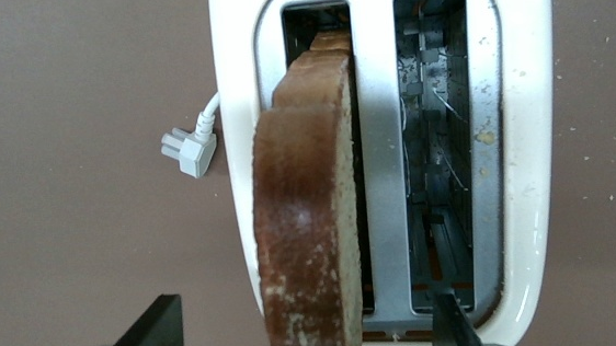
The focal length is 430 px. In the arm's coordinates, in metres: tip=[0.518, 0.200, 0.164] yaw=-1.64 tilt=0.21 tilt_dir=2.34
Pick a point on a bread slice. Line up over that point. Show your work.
Bread slice: at (304, 162)
Where the gripper would land: (354, 168)
Gap right in the picture ~ 0.013 m (measured parallel to the ground, though from here the point appears left of the landing spot)
Gap up in the picture ~ 0.073 m
Picture right, in the arm's axes = (cos(yaw), sin(yaw)) = (cos(-1.64), sin(-1.64)) = (-0.069, -0.998)
Picture up, in the arm's axes = (-sin(yaw), cos(yaw)) = (0.998, -0.069)
Move = gap right * picture right + gap up * picture up = 0.013 * (-0.069, -0.998) + 0.073 * (0.998, -0.069) = (0.072, -0.018) m
Goal = tip + move = (0.518, 0.200) + (0.072, -0.018) = (0.590, 0.182) m
Length of the move = sqrt(0.072**2 + (-0.018)**2) = 0.074 m
Lined up already (within 0.02 m)? 0.074 >= 0.02, so no
